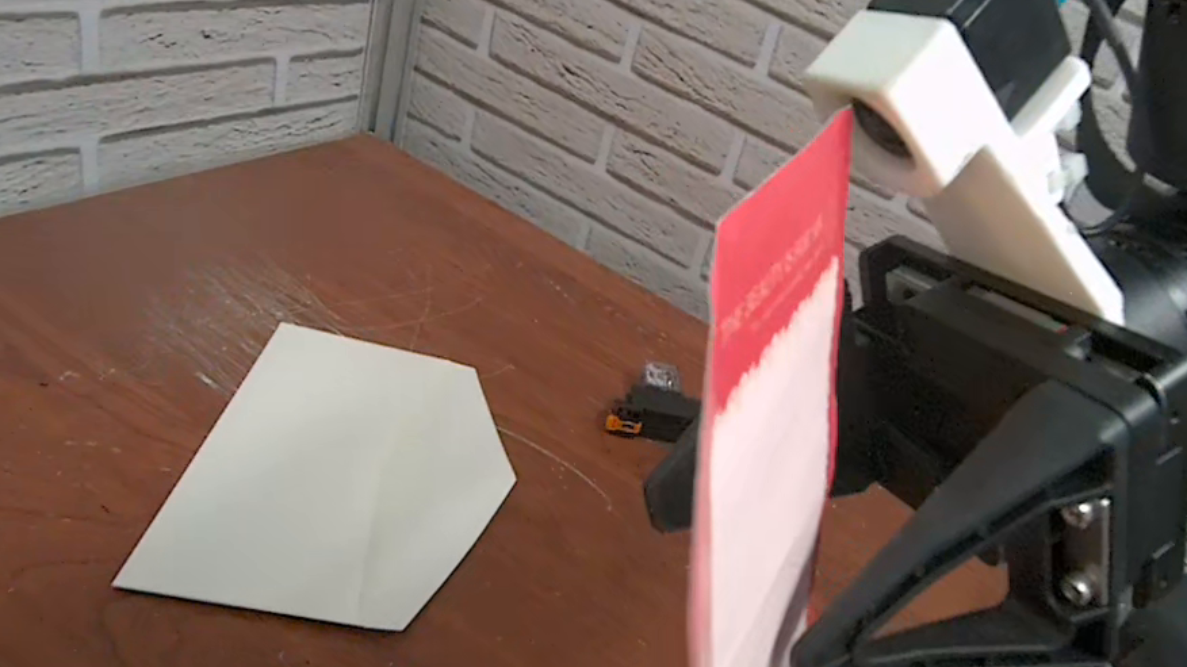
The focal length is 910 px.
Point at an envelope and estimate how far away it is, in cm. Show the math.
Position in the image: (344, 485)
Edges: (214, 426), (446, 576)
Size in pixels = sqrt((446 - 214)^2 + (576 - 426)^2) = 276 px
Actual size: about 15.7 cm
Depth = focal length * actual size / size in pixels = 910 * 15.7 / 276 = 51.8 cm
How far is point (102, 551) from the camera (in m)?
0.425
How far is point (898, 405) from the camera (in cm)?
26.8
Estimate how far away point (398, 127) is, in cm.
92.8
